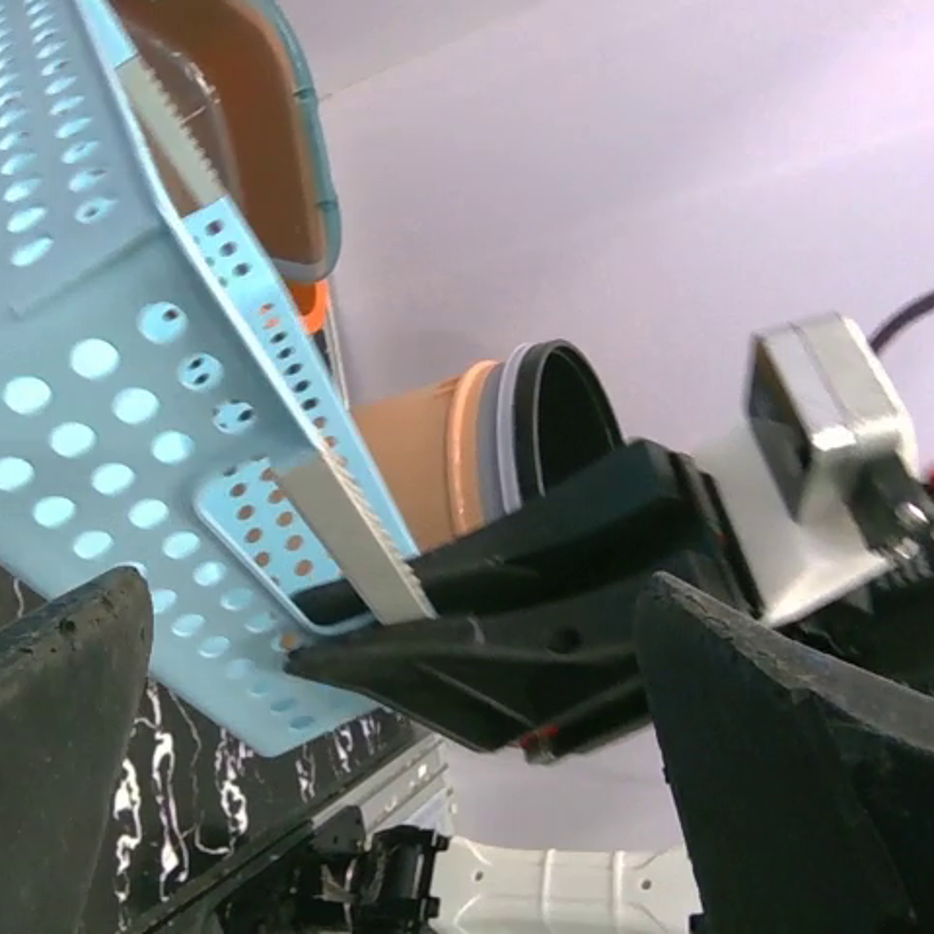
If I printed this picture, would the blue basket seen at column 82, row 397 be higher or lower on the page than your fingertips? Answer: Higher.
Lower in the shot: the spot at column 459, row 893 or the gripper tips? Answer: The spot at column 459, row 893.
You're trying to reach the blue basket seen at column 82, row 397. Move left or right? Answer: Left.
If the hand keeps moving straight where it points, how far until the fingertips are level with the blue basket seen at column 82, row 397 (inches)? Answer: 1.6 inches.
